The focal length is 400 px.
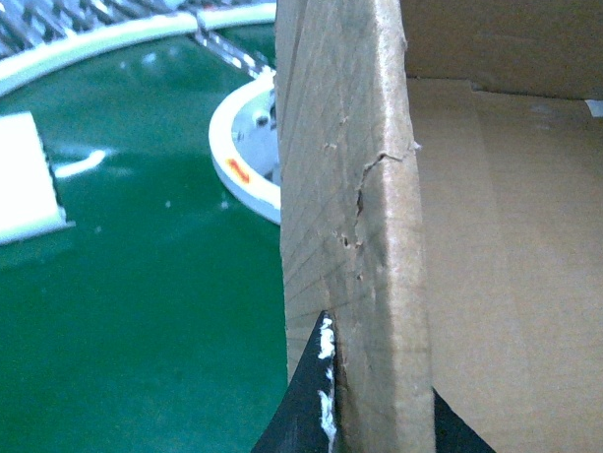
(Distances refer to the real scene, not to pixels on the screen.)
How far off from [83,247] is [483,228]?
0.52 metres

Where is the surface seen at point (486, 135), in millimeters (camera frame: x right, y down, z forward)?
(149, -74, 318)

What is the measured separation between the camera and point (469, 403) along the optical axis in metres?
0.24

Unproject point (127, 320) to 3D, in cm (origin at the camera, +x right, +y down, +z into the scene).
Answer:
(-21.1, 11.4, 48.2)

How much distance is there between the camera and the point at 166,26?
1167 millimetres

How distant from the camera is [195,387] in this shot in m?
0.42

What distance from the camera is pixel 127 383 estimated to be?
0.43 metres

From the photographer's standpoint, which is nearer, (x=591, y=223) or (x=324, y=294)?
(x=324, y=294)

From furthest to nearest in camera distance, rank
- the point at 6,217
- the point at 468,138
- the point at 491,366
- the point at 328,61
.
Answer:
the point at 6,217
the point at 468,138
the point at 491,366
the point at 328,61

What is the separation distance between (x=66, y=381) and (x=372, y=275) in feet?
1.54

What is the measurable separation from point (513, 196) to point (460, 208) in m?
0.05

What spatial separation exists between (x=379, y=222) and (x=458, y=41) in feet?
0.89

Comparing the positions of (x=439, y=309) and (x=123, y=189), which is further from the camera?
(x=123, y=189)

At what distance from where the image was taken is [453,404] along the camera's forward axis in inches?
9.38

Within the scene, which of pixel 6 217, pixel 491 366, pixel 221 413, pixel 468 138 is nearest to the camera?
pixel 491 366

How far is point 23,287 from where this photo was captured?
50.7 cm

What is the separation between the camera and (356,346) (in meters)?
0.07

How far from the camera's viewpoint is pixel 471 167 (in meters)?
0.30

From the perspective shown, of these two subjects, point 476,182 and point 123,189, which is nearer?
point 476,182

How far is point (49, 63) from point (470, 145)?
3.326 feet

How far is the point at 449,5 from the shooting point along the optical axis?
0.25m

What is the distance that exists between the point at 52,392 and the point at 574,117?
0.57 meters

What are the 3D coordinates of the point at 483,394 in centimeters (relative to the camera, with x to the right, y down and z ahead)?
(11.3, 10.5, 24.2)
